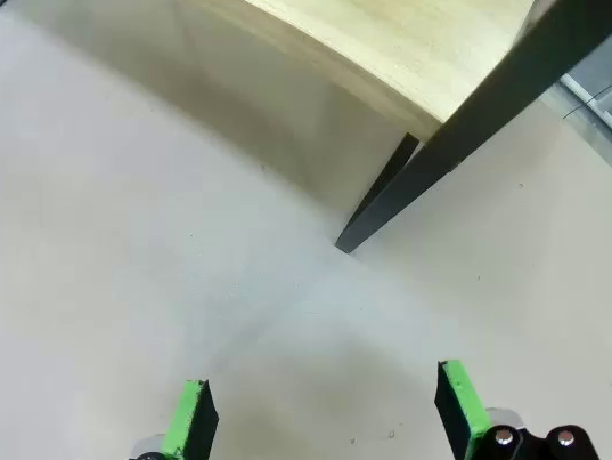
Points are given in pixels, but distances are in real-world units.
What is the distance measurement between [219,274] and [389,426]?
0.147 m

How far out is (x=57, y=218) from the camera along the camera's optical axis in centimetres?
24.5

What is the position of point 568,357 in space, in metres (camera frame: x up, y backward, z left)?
(-0.098, -0.265, -0.207)

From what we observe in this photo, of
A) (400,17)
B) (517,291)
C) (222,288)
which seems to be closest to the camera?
(400,17)

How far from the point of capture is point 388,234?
0.268 m

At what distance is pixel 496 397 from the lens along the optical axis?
0.252 metres

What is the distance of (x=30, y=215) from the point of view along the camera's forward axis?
0.243 meters

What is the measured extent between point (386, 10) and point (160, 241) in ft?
0.640

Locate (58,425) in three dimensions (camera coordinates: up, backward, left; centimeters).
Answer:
(-12.6, -21.5, 16.5)

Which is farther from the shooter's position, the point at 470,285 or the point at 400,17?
the point at 470,285

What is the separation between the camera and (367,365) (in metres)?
0.248

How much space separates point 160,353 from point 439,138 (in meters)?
0.206

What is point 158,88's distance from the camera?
0.899ft

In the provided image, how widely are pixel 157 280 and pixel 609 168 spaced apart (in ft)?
1.299

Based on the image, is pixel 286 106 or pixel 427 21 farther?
pixel 286 106

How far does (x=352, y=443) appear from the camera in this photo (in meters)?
0.236

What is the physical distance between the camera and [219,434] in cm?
22.8

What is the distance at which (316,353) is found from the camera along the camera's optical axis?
9.71 inches

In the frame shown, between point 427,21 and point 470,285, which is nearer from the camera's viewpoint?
point 427,21

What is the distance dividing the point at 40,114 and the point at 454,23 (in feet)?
0.950

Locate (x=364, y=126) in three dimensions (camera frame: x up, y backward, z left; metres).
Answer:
(0.074, -0.284, -0.041)

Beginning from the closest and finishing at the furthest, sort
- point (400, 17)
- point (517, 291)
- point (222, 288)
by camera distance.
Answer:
point (400, 17), point (222, 288), point (517, 291)

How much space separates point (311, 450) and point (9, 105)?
1.124ft
